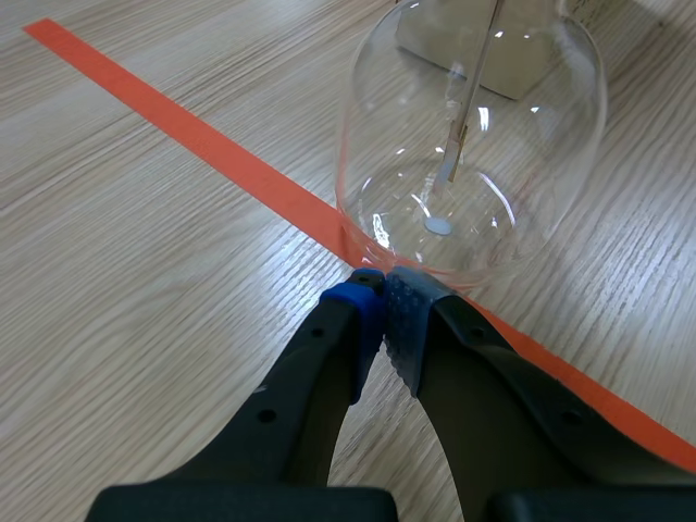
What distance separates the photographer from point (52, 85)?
0.254 meters

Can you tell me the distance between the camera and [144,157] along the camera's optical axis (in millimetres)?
222

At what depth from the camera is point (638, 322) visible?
0.579 feet

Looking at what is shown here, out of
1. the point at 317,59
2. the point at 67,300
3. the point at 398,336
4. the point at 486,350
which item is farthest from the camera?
the point at 317,59

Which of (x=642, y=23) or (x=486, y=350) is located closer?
(x=486, y=350)

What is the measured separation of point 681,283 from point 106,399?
0.791 feet

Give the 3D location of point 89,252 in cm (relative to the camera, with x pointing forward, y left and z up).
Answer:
(18.8, 11.6, 0.8)

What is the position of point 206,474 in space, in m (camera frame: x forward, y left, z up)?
(0.068, 0.023, -0.033)

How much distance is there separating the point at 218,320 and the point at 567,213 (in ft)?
0.557

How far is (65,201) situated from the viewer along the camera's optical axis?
20.4cm

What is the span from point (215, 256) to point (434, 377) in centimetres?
11.3

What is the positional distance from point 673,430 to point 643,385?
0.056ft

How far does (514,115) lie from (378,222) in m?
0.115

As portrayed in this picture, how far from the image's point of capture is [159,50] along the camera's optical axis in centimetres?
27.5

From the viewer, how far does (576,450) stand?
72 mm

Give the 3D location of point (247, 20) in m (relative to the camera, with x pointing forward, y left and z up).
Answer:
(0.295, 0.072, 0.174)

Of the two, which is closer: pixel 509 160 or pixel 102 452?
pixel 102 452

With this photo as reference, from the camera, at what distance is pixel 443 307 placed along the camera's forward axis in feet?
0.392

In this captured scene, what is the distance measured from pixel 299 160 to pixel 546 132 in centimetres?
13.9

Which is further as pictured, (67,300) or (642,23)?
(642,23)

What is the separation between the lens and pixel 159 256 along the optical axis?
189mm

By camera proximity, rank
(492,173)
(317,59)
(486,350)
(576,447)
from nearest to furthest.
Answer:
(576,447)
(486,350)
(492,173)
(317,59)

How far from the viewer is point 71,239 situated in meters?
0.192
